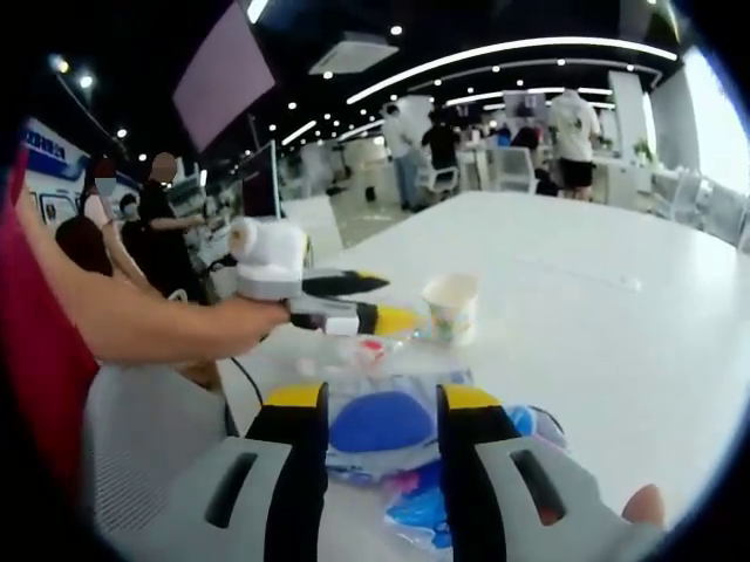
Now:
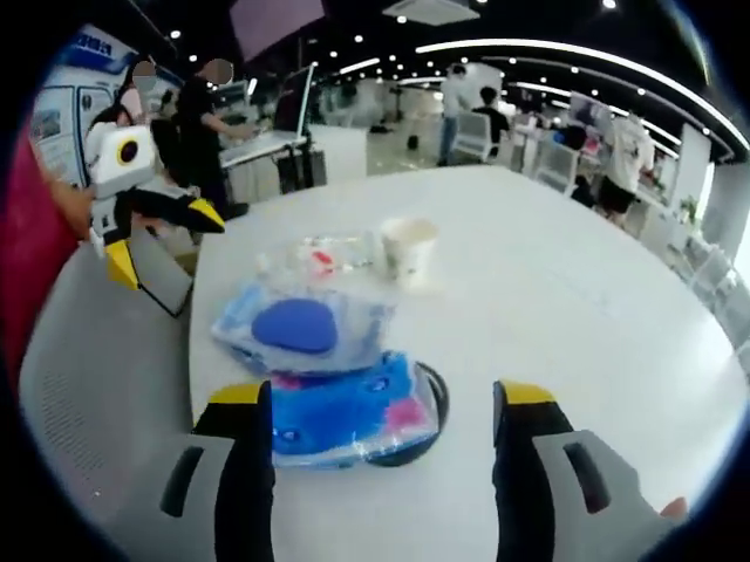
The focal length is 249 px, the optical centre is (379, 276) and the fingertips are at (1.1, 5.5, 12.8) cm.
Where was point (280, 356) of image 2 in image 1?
[378, 459]
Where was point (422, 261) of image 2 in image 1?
[472, 314]
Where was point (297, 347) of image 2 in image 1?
[394, 445]
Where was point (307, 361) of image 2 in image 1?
[410, 454]
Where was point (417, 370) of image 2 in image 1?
[538, 417]
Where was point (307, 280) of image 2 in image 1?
[362, 371]
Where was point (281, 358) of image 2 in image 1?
[380, 461]
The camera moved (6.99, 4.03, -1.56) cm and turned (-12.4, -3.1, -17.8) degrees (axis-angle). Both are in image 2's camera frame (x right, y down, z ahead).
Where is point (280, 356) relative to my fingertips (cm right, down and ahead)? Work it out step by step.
Match in image 1: (378, 459)
Lens distortion: noticeable, but triangulation still works here
Without the rotation = (378, 459) rotated by (12.4, 3.1, 17.8) degrees = (349, 381)
Parallax in x = 349 - 280 = 69 px
Pixels from centre = 349 - 379 = -30 px
Depth = (focal length · move right - pixels from centre · move ahead) / parallax = (249 · 6.99 - (-30) · (-1.56)) / 69 = (1740.51 - 46.8) / 69 = 1693.71 / 69 = 24.5 cm
Right of the camera ≈ -10.8 cm
Down from the camera ≈ 8.7 cm
Offset = (right, down, depth) - fingertips = (-10.8, 8.7, 24.5) - (1.1, 5.5, 12.8) = (-11.9, 3.2, 11.7) cm
Is that point where the fingertips would close? no
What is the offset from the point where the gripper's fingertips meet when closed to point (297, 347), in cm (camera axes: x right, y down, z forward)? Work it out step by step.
Match in image 1: (394, 445)
Lens distortion: noticeable, but triangulation still works here
Without the rotation = (394, 445) rotated by (12.4, 3.1, 17.8) degrees = (366, 375)
Parallax in x = 366 - 297 = 69 px
Pixels from centre = 366 - 379 = -13 px
Depth = (focal length · move right - pixels from centre · move ahead) / parallax = (249 · 6.99 - (-13) · (-1.56)) / 69 = (1740.51 - 20.28) / 69 = 1720.23 / 69 = 24.9 cm
Right of the camera ≈ -8.9 cm
Down from the camera ≈ 7.6 cm
Offset = (right, down, depth) - fingertips = (-8.9, 7.6, 24.9) - (1.1, 5.5, 12.8) = (-10.0, 2.1, 12.1) cm
Is that point where the fingertips would close? no
